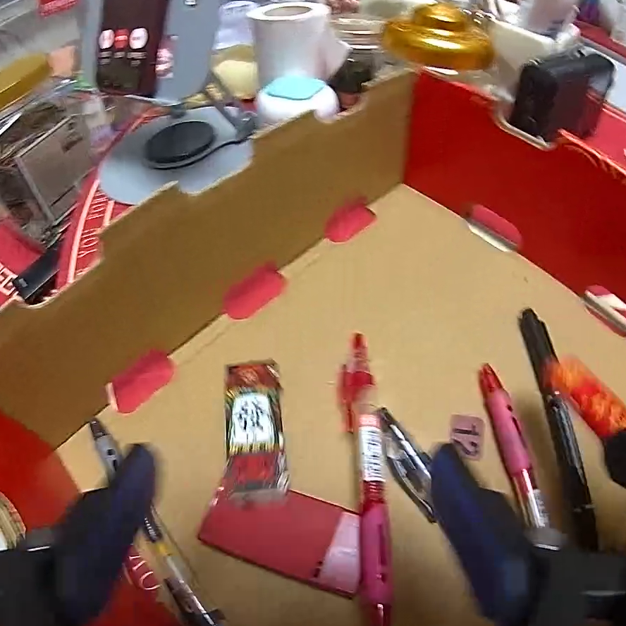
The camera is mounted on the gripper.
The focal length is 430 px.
Please work out how wide the small patterned box is.
=> About 0.9 in
camera to the small patterned box distance pls
=> About 6.9 in
